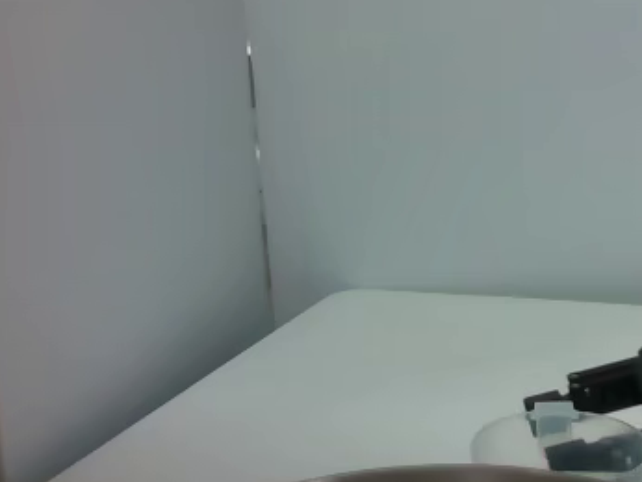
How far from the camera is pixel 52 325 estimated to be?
65.2 cm

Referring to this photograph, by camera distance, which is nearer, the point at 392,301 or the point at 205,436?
the point at 205,436

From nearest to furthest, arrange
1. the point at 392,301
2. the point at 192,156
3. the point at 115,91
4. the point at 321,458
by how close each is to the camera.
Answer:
the point at 321,458
the point at 115,91
the point at 192,156
the point at 392,301

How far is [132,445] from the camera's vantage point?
66.6 centimetres

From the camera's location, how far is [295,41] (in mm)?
900

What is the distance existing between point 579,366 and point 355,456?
0.19 m

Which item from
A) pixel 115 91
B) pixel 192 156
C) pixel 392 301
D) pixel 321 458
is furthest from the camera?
pixel 392 301

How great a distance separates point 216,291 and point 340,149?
0.16 meters

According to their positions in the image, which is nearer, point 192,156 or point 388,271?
point 192,156

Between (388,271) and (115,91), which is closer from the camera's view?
(115,91)

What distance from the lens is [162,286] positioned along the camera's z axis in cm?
77.7

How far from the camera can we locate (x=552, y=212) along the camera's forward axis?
873mm

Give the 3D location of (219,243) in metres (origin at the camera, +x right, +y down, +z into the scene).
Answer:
(-0.077, 0.002, 0.866)

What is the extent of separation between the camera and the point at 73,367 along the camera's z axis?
0.67 meters

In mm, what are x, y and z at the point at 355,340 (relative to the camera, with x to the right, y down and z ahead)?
(25, 73, 822)

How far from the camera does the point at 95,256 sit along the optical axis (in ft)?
2.28

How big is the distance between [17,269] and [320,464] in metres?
0.20

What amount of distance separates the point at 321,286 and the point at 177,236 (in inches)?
7.59

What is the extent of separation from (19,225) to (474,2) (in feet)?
1.30

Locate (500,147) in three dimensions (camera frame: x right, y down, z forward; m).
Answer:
(0.139, -0.073, 0.872)

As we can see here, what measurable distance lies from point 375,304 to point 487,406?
235 millimetres

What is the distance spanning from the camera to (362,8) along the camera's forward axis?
34.49 inches

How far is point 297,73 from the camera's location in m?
0.91
